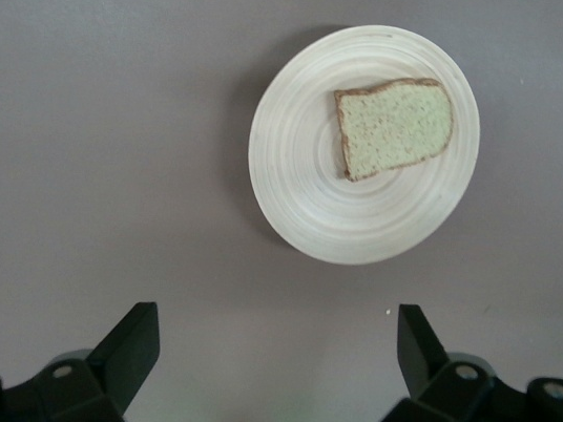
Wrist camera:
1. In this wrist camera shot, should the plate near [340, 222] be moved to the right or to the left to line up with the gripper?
left
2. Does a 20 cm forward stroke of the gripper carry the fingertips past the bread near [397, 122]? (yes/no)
No.
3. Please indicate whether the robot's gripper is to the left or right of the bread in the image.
left
